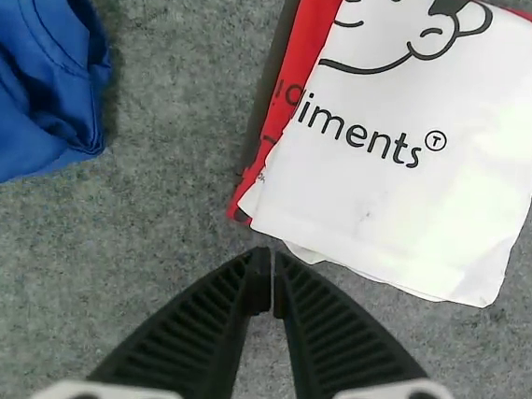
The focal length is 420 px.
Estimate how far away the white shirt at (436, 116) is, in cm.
22.5
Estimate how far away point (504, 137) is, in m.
0.232
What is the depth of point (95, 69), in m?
0.235
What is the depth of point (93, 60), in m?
0.235
